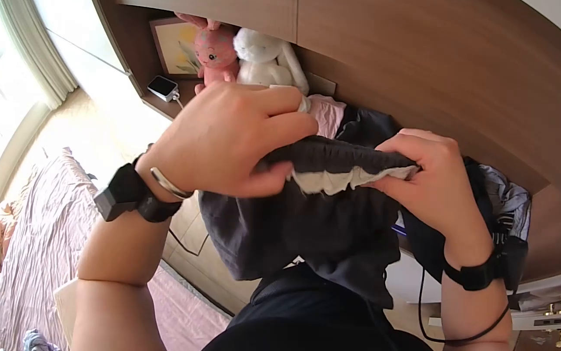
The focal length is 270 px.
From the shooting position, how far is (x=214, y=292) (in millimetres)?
1515

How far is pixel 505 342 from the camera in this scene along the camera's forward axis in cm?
21.2

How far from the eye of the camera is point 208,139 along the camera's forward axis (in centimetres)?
21.9

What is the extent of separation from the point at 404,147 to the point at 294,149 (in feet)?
0.357

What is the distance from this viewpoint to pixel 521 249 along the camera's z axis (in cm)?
19.9

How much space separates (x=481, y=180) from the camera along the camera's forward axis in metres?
0.627

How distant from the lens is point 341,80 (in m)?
0.809

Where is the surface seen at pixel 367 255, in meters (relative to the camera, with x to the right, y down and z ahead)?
(0.133, 0.126, 0.391)

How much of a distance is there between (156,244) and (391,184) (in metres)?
0.286

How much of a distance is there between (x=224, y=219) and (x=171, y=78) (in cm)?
87.4

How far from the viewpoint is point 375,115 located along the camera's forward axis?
0.796m

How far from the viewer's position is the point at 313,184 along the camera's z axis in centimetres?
27.7

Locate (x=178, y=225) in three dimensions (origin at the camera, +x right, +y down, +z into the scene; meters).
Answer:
(-0.640, 0.298, 1.557)

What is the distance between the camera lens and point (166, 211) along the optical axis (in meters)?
0.252

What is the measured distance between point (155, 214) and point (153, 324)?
17.1cm

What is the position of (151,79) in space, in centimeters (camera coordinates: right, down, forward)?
(-57.2, -40.4, 100.1)

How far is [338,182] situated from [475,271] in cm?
19.6

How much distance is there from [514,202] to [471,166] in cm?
21.6
